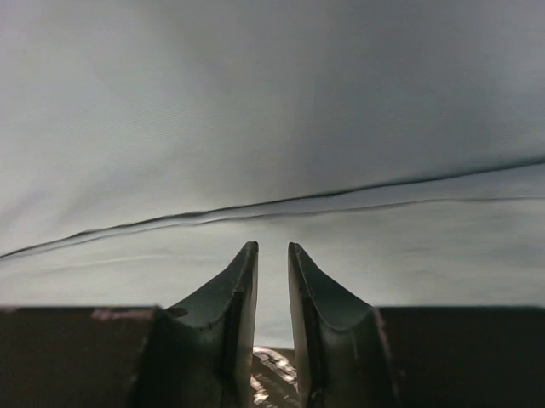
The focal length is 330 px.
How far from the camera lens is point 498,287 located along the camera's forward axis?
0.147m

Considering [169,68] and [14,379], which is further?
[169,68]

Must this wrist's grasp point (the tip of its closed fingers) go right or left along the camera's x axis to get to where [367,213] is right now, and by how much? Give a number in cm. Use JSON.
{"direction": "right", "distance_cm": 4.1}

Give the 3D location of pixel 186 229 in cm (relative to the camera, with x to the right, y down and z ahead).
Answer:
(-4.9, 1.2, 18.4)

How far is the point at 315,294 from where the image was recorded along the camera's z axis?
0.089m

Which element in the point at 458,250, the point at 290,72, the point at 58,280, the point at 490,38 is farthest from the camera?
the point at 58,280

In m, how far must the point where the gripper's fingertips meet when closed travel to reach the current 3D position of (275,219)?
0.018

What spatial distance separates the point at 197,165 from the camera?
15.5cm

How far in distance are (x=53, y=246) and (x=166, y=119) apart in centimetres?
16.6

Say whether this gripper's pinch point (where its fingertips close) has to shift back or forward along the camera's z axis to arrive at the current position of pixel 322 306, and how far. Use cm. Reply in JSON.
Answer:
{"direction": "back", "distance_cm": 6.9}

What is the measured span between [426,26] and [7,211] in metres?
0.273

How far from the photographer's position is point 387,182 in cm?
13.3

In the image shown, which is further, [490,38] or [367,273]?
[367,273]

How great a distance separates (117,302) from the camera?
265 mm

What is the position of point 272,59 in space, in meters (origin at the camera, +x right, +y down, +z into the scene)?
(-0.001, -0.053, 0.118)

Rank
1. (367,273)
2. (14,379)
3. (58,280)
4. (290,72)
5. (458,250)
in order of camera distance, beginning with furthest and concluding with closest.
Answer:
(58,280) > (367,273) > (458,250) > (290,72) > (14,379)

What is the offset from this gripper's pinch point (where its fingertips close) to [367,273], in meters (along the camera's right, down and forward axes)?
(0.047, 0.013, 0.016)

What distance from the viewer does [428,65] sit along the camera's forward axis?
0.106m

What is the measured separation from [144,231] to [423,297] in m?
0.158

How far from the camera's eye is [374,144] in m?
0.125

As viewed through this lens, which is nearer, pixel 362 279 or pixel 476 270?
pixel 476 270

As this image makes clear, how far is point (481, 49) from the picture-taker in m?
0.099

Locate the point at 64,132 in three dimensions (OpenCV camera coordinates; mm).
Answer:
(-107, -38, 166)

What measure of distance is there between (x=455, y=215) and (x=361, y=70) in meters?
0.069

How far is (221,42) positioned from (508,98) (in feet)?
0.321

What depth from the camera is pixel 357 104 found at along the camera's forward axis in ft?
0.389

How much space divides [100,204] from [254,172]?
105 millimetres
